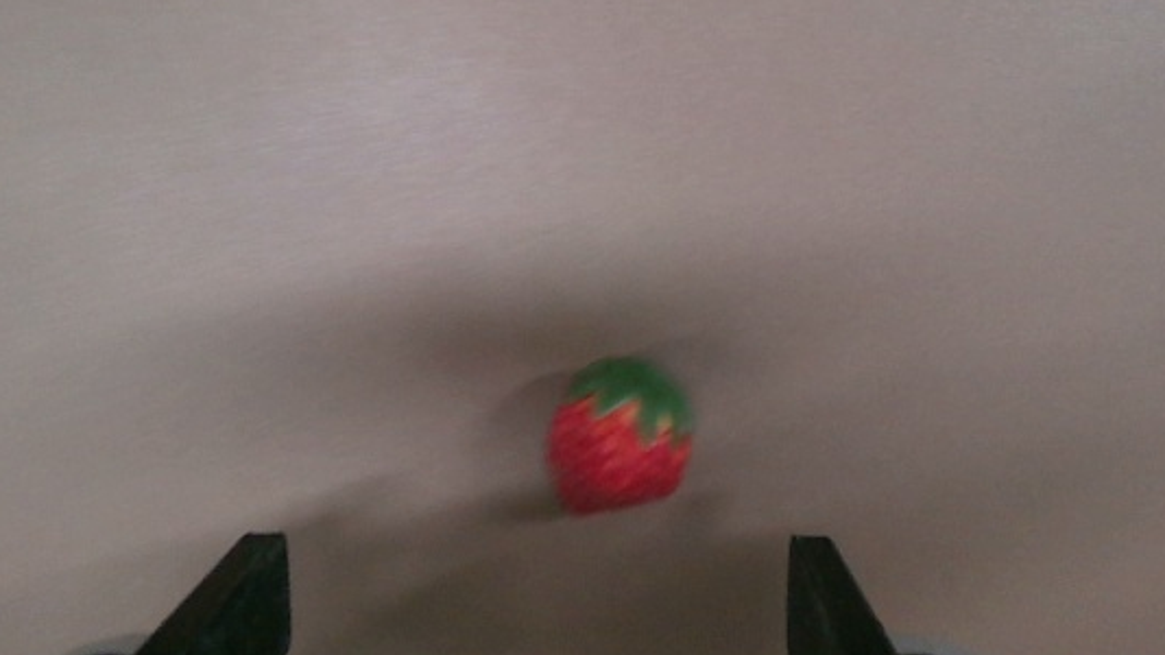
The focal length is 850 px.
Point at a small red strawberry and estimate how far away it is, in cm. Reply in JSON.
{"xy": [622, 422], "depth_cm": 16.3}
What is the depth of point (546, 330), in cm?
19.5
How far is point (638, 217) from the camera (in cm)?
19.8
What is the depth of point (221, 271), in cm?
18.5
